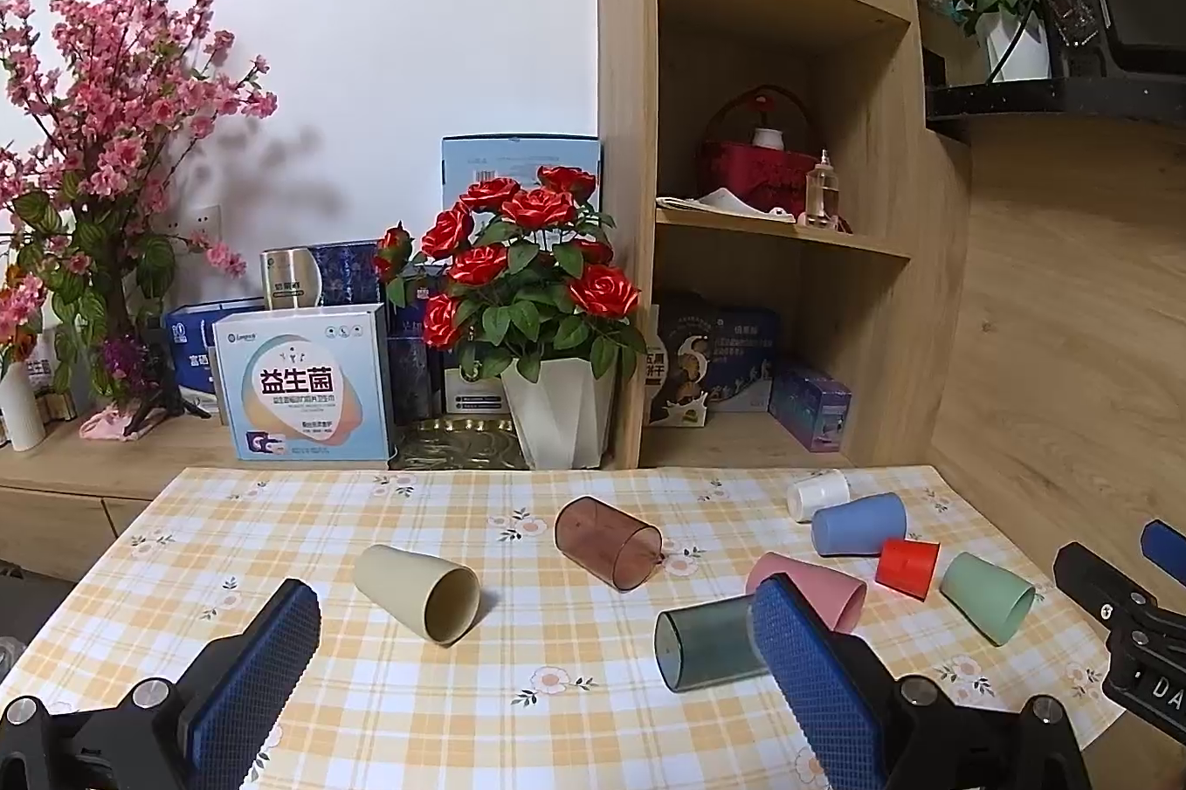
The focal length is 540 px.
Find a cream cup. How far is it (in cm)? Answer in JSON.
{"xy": [417, 594], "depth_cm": 41.4}
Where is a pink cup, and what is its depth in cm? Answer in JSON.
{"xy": [825, 586], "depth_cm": 40.5}
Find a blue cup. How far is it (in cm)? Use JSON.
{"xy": [856, 524], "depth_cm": 51.9}
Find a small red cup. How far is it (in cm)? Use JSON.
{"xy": [906, 566], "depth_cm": 45.5}
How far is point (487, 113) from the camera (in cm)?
87.4
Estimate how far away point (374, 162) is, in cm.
90.4
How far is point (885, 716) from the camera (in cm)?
6.1
